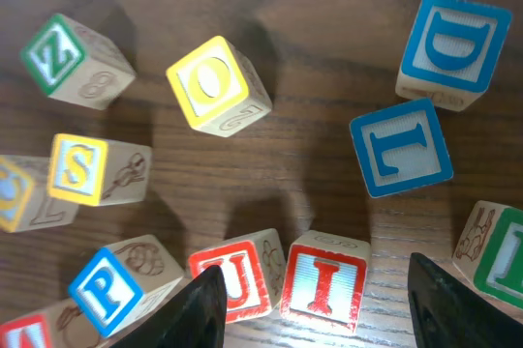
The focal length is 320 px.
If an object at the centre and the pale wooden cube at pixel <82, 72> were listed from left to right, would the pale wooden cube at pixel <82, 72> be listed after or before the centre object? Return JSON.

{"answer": "before"}

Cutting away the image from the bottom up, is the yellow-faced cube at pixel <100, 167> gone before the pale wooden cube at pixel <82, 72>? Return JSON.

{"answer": "yes"}

